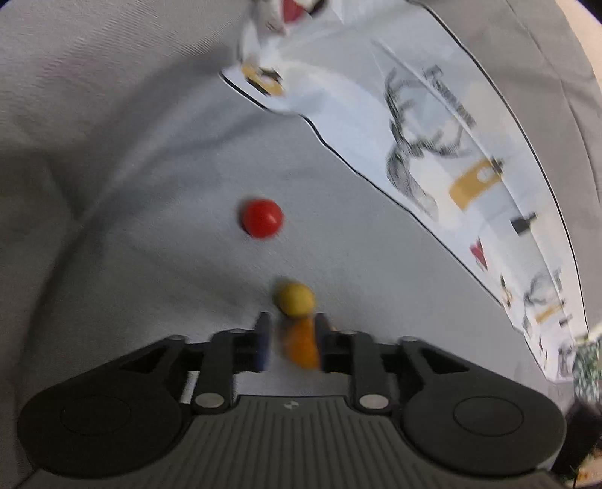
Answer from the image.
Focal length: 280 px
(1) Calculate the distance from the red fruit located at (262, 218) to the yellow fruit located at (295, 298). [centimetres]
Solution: roughly 6.5 centimetres
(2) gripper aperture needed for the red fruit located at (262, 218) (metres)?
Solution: Around 0.034 metres across.
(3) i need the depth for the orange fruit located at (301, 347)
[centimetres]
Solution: The camera is 19.4 centimetres from the orange fruit located at (301, 347).
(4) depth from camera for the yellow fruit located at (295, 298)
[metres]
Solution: About 0.208 metres.
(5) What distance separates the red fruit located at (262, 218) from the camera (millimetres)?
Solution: Its depth is about 207 millimetres.
